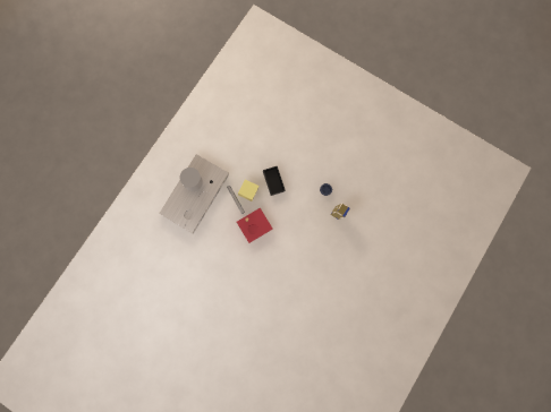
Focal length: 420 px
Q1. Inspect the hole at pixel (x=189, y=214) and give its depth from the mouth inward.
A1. 1.0 centimeters

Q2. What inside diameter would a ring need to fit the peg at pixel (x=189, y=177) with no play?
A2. 4.8 centimeters

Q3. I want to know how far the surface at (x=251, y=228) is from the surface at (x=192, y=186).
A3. 18.5 centimeters

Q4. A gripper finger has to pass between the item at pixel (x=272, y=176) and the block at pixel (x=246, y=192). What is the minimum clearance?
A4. 2.4 centimeters

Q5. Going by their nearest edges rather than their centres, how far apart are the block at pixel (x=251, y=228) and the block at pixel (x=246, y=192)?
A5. 2.5 centimeters

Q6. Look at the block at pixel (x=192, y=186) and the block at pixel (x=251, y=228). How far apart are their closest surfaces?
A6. 7.8 centimeters

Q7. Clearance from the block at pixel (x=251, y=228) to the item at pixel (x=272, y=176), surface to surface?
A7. 4.2 centimeters

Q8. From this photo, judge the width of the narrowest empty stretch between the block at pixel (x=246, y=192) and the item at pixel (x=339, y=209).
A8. 19.4 centimeters

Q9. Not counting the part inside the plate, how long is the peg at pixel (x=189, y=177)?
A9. 6.1 centimeters

